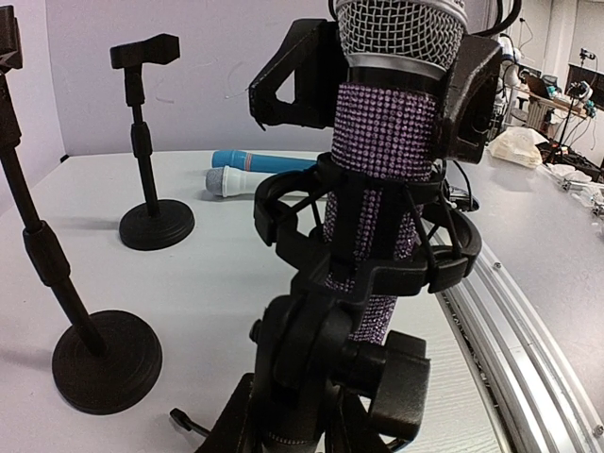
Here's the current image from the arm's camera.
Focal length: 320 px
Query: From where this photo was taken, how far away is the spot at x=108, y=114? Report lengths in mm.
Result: Roughly 654 mm
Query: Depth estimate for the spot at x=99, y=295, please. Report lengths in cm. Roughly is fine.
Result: Roughly 31 cm
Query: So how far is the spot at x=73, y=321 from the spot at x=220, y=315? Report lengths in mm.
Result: Roughly 144 mm
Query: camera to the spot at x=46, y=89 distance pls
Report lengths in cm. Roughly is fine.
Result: Roughly 57 cm
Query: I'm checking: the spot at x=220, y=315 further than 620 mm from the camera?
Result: No
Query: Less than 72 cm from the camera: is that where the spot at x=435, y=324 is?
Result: Yes
